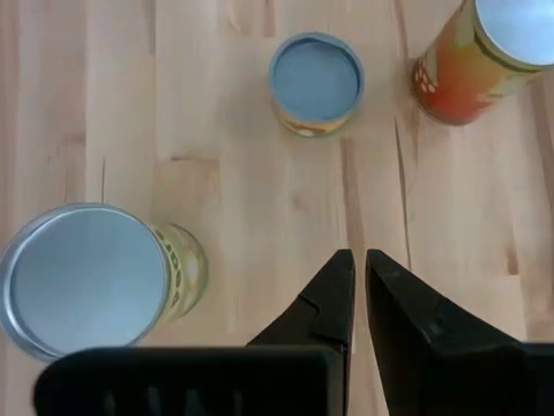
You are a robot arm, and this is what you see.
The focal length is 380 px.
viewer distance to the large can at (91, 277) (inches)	6.3
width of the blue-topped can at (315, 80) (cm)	6.4
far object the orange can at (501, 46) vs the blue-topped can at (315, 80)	blue-topped can
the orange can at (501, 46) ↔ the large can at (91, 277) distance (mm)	229
